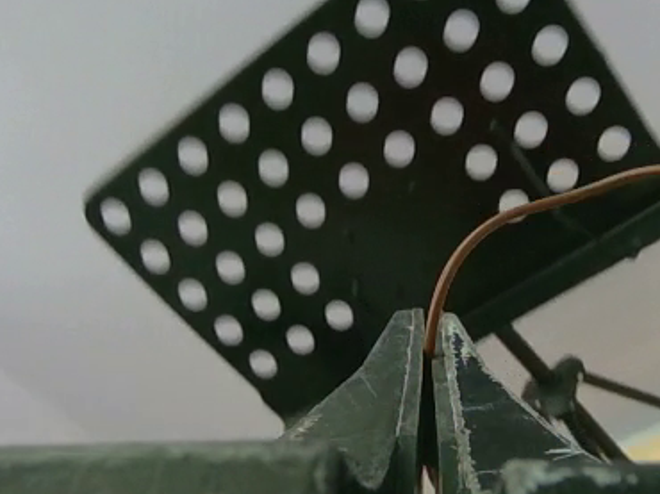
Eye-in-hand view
The distance between the lens and pixel 297,387 is 0.621 m.
Of the two, pixel 503,430 and pixel 9,123, the one nearest the camera is pixel 503,430.
Given pixel 318,337 and pixel 129,288, the farther one from the lens is pixel 129,288.
